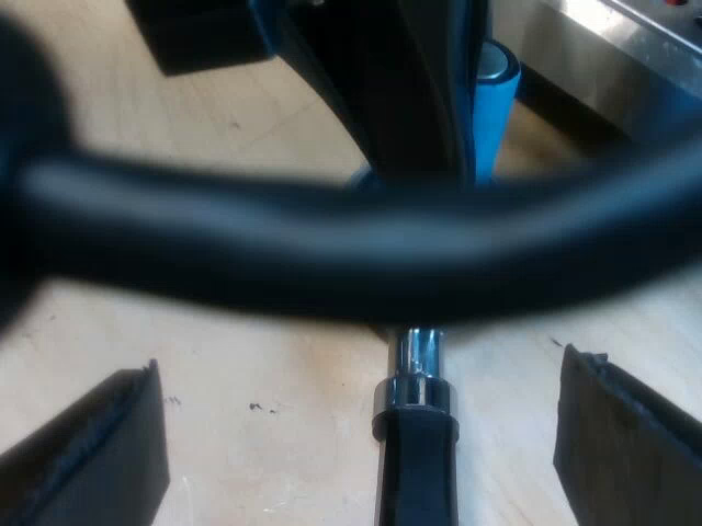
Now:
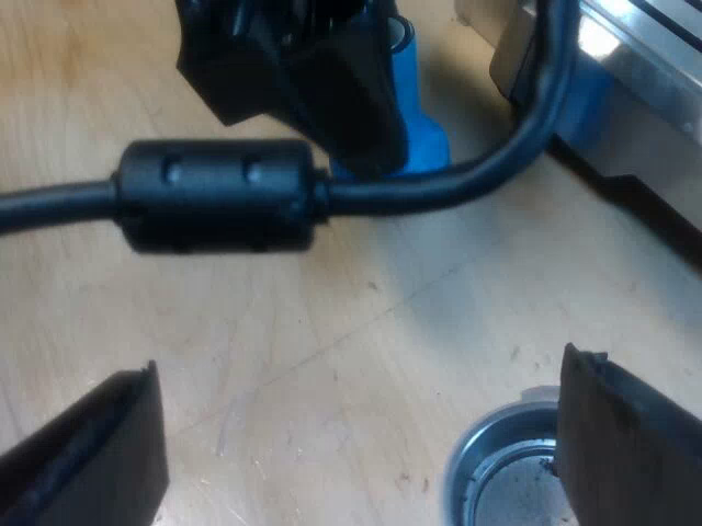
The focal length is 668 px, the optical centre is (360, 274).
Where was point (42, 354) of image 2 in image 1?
out of view
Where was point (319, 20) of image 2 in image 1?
moved
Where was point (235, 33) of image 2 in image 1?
moved
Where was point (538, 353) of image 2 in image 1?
hidden
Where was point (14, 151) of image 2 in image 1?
out of view
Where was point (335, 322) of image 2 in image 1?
[203, 162]
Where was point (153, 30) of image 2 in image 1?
out of view
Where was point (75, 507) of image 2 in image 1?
on the gripper
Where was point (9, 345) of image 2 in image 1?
out of view
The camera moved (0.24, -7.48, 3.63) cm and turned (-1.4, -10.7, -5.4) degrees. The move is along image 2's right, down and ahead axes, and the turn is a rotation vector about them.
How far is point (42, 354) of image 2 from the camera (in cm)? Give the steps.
Same point in image 1: out of view, so can't triangulate
Depth ≈ 25.2 cm
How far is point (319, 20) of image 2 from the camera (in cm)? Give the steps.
Same point in image 1: it moved, so can't triangulate
Depth ≈ 16.5 cm
